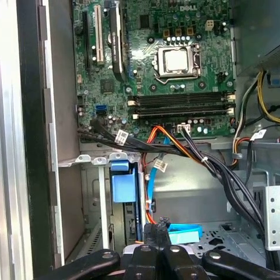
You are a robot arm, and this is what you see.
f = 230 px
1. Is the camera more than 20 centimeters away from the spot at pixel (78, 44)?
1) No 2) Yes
2)
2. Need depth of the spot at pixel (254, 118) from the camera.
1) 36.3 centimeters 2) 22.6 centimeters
1)
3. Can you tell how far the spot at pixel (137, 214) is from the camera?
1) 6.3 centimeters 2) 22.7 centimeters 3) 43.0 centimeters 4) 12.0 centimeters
2)
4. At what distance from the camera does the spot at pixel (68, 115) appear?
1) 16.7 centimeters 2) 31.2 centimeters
2)
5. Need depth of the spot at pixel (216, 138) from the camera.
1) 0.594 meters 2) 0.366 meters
2)
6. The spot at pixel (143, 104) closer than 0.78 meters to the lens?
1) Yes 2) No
1)
